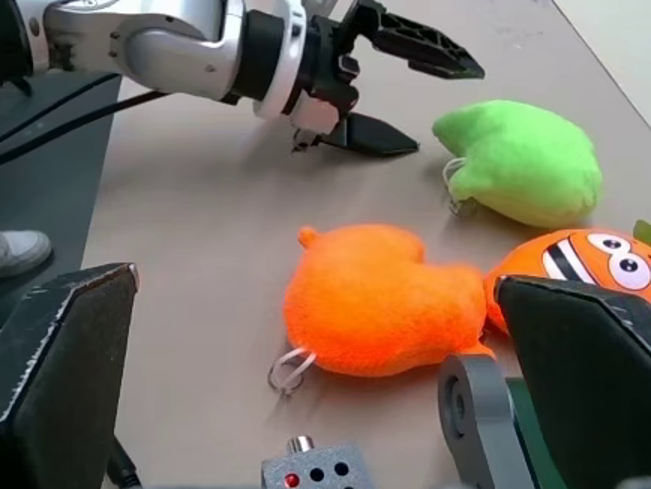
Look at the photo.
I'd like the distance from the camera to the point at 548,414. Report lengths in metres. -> 0.091 metres
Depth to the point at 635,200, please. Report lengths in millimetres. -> 410 millimetres
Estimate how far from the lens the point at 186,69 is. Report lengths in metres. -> 0.319 metres
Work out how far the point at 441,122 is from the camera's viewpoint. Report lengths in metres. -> 0.389 metres
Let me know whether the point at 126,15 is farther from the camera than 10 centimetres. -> Yep
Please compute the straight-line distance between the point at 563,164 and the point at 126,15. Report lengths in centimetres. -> 24.8 centimetres
